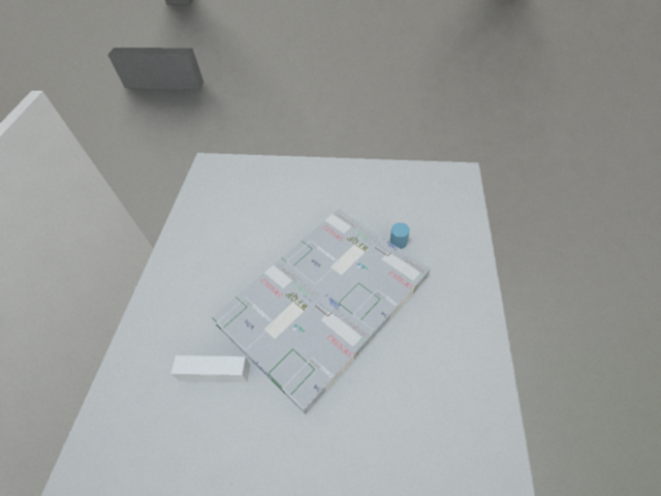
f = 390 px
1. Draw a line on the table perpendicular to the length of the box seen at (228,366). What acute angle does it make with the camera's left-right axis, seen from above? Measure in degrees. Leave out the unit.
85
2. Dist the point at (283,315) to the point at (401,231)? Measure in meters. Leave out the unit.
0.202
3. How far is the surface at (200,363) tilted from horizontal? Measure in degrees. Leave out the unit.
0
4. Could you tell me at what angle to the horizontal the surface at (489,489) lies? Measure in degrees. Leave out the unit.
0
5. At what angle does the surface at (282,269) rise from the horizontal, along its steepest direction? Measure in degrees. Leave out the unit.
0
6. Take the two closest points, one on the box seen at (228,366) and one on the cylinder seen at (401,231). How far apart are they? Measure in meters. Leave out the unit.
0.257
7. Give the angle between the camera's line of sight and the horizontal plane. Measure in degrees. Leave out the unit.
54
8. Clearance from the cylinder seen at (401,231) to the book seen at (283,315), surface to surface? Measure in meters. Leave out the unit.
0.009
